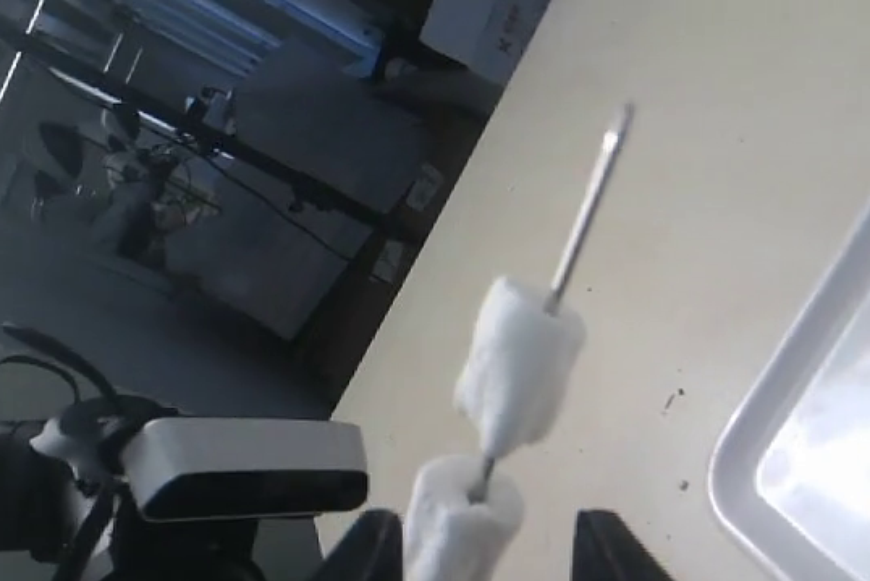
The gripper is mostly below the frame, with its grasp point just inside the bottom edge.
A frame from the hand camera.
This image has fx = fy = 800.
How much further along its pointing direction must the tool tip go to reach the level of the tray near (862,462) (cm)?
It's 15.1 centimetres.
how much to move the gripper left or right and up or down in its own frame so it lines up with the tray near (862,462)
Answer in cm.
Go 13.4 centimetres to the right and 6.4 centimetres down.
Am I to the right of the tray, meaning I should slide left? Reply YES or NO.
NO.
